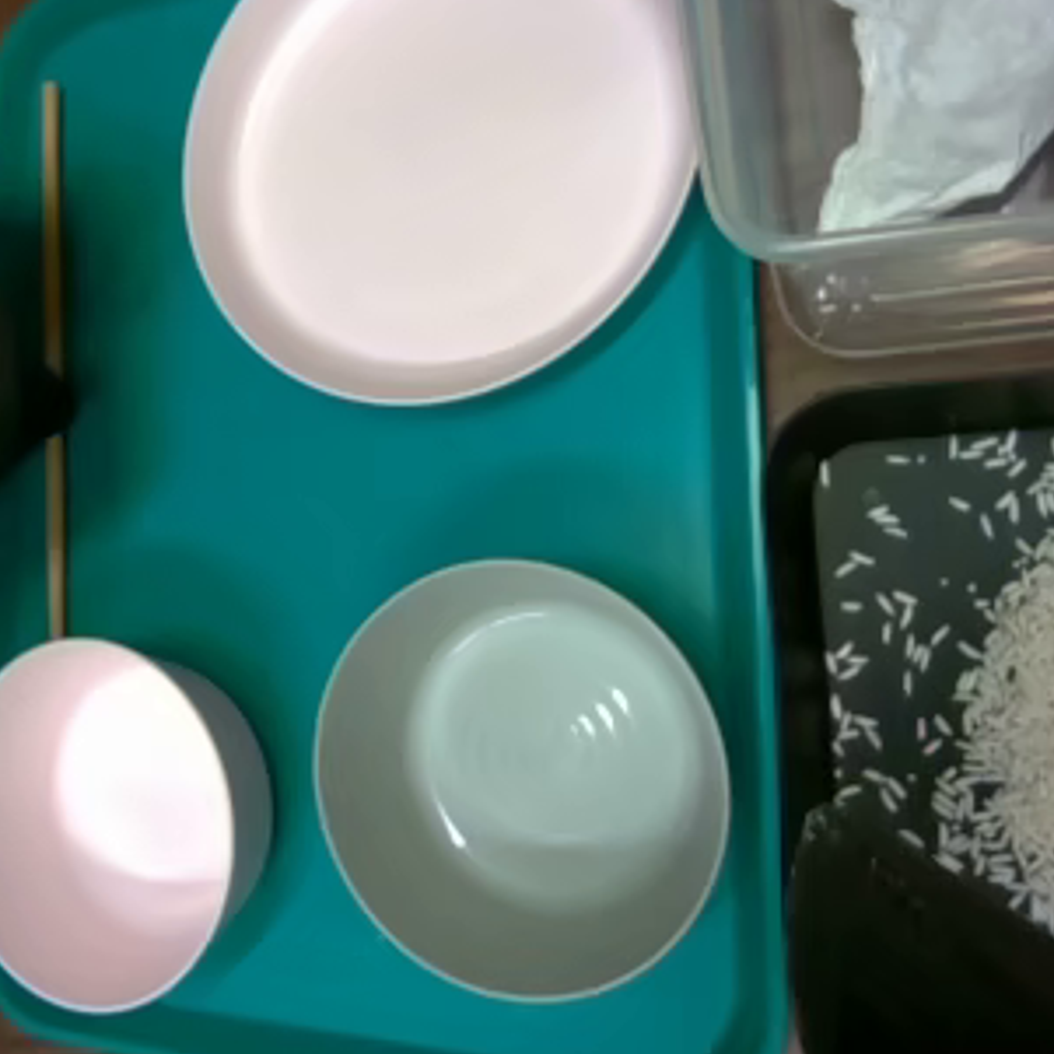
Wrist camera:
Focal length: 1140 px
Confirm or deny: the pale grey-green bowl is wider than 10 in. No
